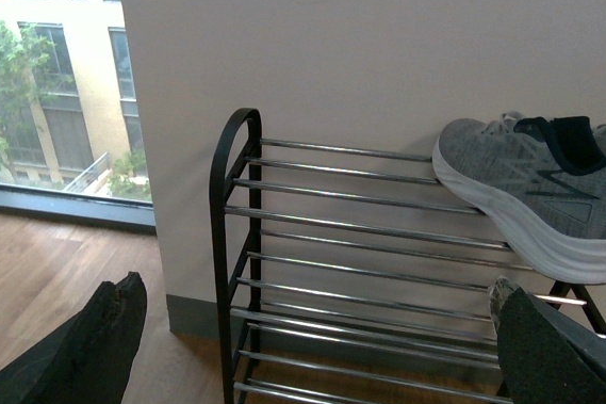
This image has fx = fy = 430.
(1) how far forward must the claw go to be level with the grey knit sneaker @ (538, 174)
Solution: 25.4 cm.
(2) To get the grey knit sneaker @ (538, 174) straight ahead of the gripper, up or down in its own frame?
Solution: Shift down.
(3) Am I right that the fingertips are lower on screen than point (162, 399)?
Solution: No.
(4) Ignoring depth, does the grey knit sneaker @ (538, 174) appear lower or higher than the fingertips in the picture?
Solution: The grey knit sneaker @ (538, 174) is higher in the picture.
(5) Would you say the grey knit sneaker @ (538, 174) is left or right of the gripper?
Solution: Right, I think.
